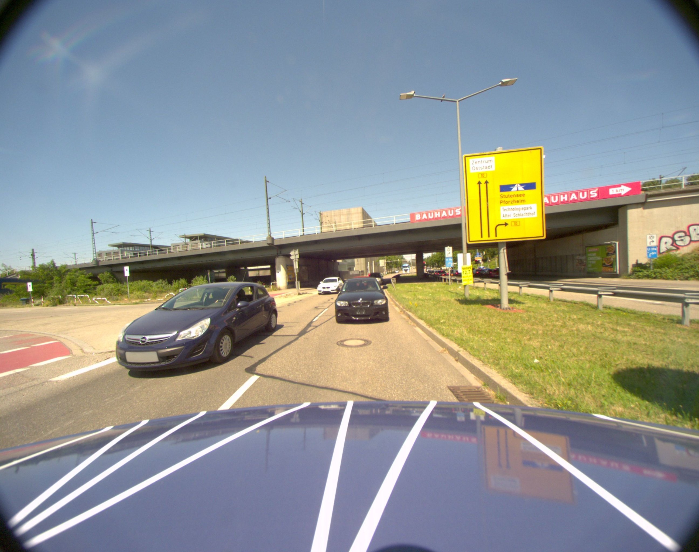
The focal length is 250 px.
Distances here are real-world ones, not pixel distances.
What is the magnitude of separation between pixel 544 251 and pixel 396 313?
1315 inches

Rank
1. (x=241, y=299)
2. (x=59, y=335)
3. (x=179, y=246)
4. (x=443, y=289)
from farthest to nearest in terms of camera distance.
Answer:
(x=179, y=246) > (x=443, y=289) > (x=59, y=335) > (x=241, y=299)

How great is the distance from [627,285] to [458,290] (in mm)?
12506

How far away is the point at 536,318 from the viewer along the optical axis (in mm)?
7336

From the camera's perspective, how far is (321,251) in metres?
33.6

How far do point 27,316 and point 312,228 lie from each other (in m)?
24.1

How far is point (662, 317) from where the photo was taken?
24.6 feet

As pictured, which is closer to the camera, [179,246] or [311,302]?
[311,302]

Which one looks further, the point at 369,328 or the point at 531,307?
the point at 531,307

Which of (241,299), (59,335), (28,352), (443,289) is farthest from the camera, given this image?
(443,289)

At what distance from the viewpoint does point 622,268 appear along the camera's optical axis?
68.5ft

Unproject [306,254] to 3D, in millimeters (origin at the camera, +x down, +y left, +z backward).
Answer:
(-3655, 6574, -36427)

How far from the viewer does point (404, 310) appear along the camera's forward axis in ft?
30.6

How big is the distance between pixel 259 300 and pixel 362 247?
25575 mm

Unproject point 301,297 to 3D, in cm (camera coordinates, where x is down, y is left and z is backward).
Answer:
(151, 402, -1995)

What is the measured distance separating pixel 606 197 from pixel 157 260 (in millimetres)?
61337

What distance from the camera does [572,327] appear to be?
5.87 metres

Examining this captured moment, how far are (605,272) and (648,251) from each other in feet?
12.2

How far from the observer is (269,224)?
32.4m

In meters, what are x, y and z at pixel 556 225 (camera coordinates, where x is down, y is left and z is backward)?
(-5.08, -19.61, -23.37)

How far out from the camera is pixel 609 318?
6787 millimetres

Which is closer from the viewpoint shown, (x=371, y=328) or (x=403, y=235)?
(x=371, y=328)

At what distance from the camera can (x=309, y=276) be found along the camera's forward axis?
42.4 meters
